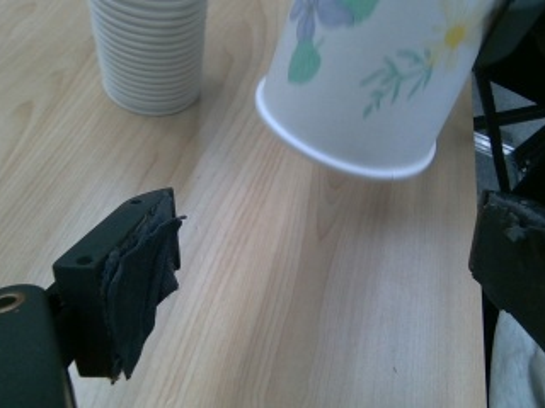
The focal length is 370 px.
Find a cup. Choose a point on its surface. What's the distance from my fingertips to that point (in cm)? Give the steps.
Where the fingertips would meet: at (320, 210), depth ≈ 11.2 cm
Cup: at (361, 84), depth ≈ 9.8 cm
Ahead = object depth − fingertip depth = 9.8 − 11.2 = -1.4 cm
Right of the fingertips ≈ 1.0 cm
Down from the fingertips ≈ -3.4 cm
Distance = √(ahead² + right² + down²) = √((-1.4)² + 1.0² + (-3.4)²) = 3.8 cm
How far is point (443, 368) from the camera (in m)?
0.233
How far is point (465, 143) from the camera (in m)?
0.355
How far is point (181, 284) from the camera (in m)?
0.217
